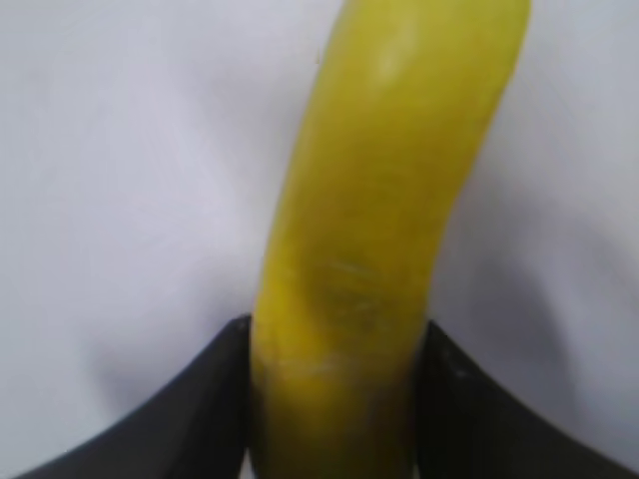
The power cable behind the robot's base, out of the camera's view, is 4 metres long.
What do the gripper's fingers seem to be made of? Dark plastic or rubber
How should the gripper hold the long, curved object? Close the fingers gently around its sides so it is held steady without being squashed.
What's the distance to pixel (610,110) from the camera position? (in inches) 4.0 inches
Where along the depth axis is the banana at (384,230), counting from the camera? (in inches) 4.0 inches
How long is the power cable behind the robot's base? 4 metres
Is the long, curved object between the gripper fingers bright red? No, the long, curved object is yellow.
